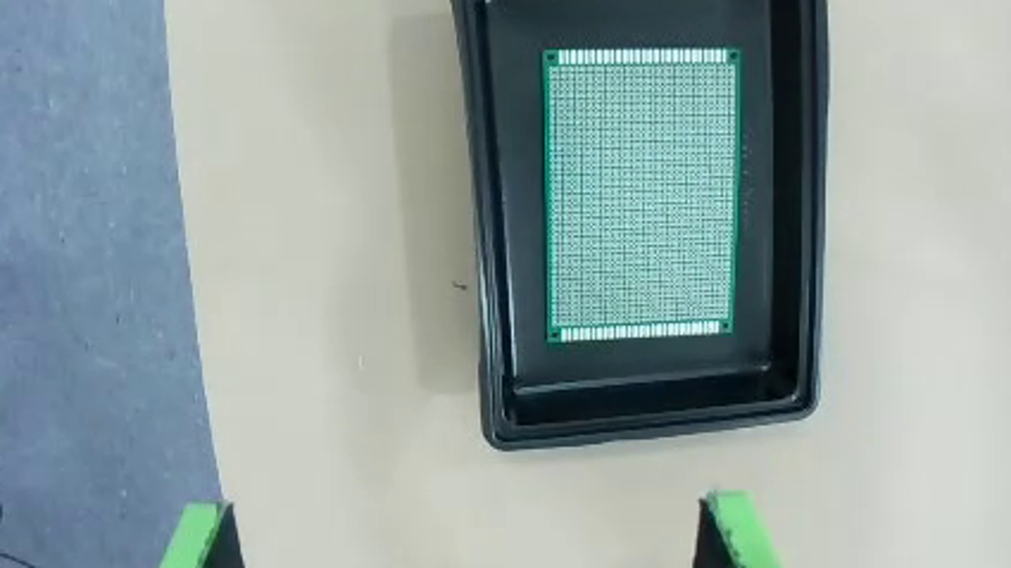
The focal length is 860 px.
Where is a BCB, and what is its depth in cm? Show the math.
Pixel: (641, 198)
Opposite edges: (641, 47), (645, 335)
Apparent span = sqrt((645 - 641)^2 + (335 - 47)^2) = 288 px
Actual span ≈ 11.8 cm
Distance = focal length * actual span / apparent span = 860 * 11.8 / 288 = 35.2 cm
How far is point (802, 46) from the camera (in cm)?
29.9
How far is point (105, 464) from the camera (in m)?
1.349
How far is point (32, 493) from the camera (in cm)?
136.7
